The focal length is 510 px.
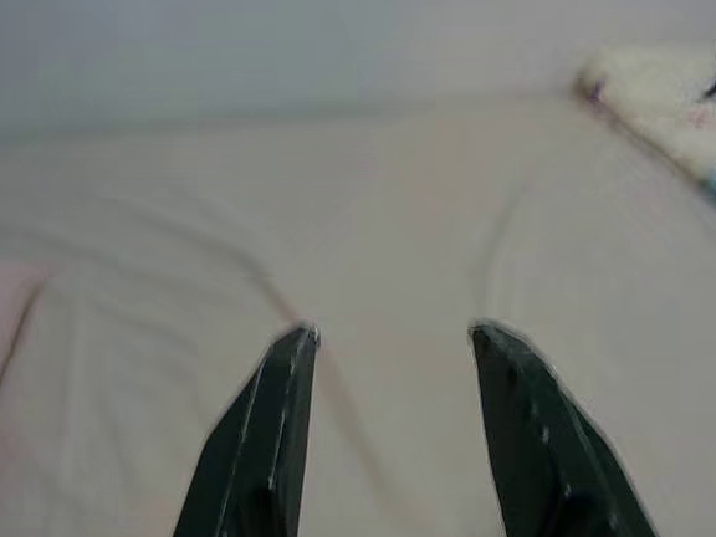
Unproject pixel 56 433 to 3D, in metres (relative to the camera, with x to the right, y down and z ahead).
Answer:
(-0.272, 0.149, 0.459)

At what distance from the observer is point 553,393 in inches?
3.17

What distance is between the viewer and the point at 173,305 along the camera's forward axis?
22.40 inches

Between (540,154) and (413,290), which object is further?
(540,154)

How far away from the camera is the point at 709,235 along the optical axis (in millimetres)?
677

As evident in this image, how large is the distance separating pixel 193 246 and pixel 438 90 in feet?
1.806

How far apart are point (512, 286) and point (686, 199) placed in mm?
355

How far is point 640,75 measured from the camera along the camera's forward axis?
35.75 inches

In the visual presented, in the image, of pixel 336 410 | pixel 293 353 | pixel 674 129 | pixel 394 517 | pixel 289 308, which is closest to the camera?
pixel 293 353

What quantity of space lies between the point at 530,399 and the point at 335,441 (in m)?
0.404

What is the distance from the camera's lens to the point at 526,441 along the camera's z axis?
0.079 meters

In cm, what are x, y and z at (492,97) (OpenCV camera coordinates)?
(25.7, -32.5, 95.5)

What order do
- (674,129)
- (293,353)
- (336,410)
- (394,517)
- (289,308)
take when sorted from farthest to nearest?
(674,129)
(289,308)
(336,410)
(394,517)
(293,353)

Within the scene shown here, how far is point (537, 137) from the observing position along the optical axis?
33.72 inches

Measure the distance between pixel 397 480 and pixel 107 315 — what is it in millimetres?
356

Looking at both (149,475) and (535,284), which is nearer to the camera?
(149,475)

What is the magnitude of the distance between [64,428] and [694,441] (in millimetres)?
576

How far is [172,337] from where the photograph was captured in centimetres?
53.8

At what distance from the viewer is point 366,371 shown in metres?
0.512

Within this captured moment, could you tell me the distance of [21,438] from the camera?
45.4 cm

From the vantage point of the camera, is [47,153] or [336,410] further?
[47,153]

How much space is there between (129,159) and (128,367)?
0.418 metres

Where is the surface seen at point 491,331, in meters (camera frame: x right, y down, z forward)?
(0.027, 0.013, 0.102)
